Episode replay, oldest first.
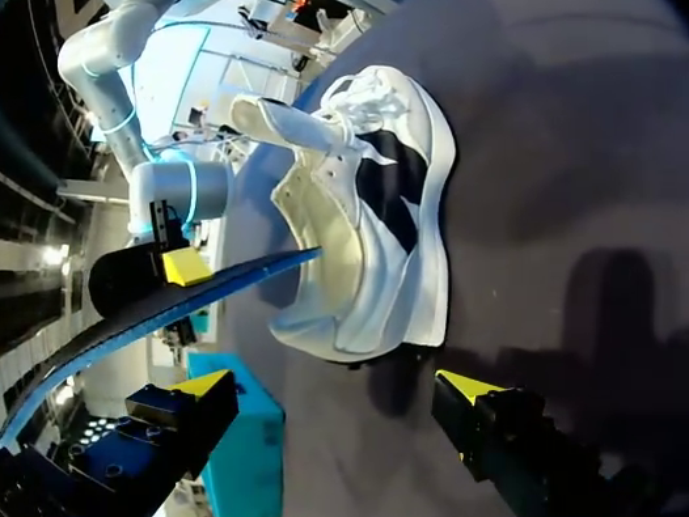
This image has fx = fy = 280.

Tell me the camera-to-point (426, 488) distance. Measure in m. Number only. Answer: 0.174
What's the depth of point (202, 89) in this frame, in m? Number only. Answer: 2.771
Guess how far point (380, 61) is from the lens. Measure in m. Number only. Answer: 0.314
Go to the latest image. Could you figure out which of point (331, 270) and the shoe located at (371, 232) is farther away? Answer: point (331, 270)
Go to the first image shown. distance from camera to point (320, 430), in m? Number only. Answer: 0.318
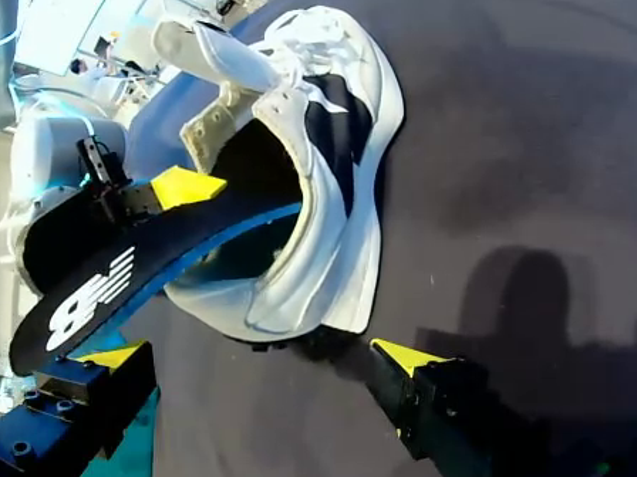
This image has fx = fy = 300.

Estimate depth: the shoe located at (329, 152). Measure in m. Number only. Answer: 0.162
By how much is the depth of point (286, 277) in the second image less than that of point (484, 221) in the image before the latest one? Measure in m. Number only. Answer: 0.040
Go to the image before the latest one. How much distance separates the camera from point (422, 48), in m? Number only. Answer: 0.250
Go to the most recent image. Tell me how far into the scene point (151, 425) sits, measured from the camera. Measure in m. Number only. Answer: 0.336
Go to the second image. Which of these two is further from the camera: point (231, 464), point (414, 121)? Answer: point (231, 464)
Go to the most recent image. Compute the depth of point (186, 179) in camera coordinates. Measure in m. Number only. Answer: 0.157
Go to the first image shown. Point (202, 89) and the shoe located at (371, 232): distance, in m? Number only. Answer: 3.876
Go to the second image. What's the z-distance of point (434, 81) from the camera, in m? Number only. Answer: 0.197
